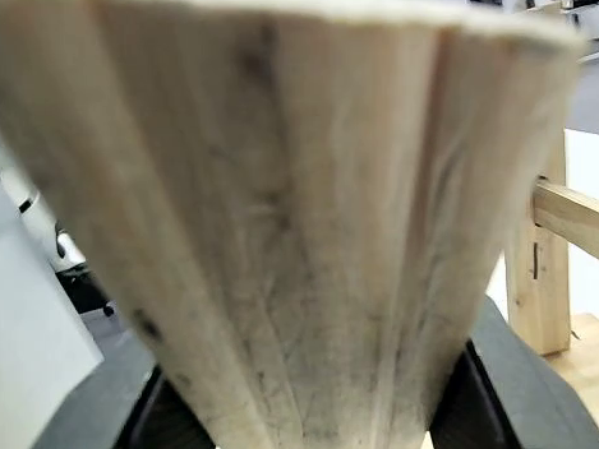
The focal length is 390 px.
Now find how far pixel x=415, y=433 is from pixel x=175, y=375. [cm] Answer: I get 4 centimeters.
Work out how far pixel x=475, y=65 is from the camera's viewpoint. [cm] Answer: The camera is 4 centimeters from pixel x=475, y=65.
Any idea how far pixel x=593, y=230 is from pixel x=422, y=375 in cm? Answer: About 17 centimeters.
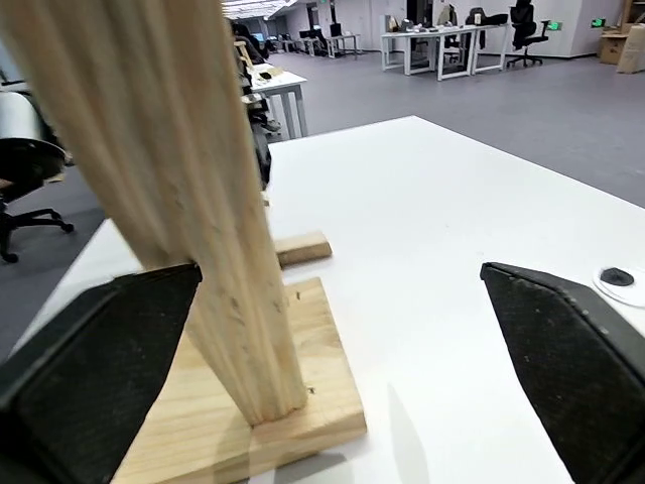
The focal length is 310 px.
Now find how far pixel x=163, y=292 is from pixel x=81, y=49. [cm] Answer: I get 6 centimeters.
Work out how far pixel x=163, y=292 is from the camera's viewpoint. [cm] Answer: The camera is 8 centimeters from pixel x=163, y=292.
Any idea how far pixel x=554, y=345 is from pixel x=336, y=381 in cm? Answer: About 17 centimeters.
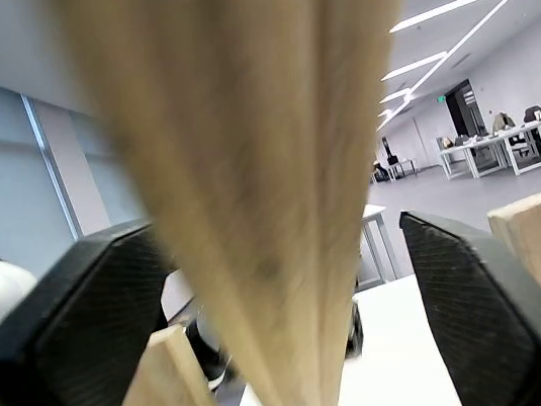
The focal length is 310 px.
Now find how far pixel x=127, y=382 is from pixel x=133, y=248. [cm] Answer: I get 3 centimeters.
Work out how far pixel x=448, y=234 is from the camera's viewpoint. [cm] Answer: The camera is 7 centimeters from pixel x=448, y=234.
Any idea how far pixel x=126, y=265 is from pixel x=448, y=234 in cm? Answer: About 8 centimeters.
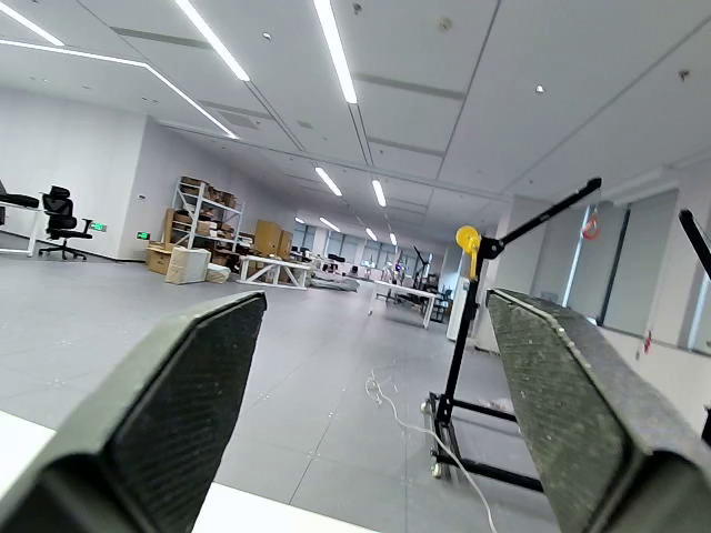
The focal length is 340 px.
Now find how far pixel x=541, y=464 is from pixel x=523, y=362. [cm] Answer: I get 2 centimeters.
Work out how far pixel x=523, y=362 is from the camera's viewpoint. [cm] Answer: The camera is 8 centimeters from pixel x=523, y=362.
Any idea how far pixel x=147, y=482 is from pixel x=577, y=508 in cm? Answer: About 7 centimeters.
